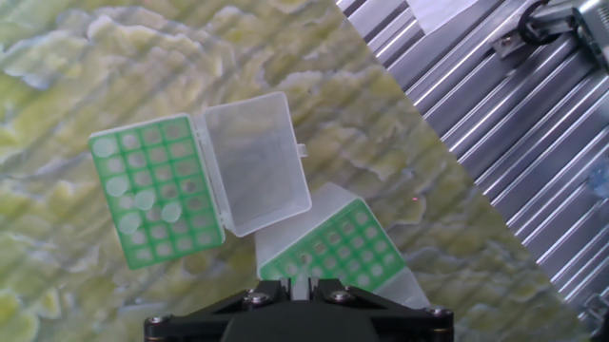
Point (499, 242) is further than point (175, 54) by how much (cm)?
approximately 11.1 centimetres
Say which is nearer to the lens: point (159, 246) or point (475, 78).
point (159, 246)
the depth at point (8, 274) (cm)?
approximately 48.9 centimetres
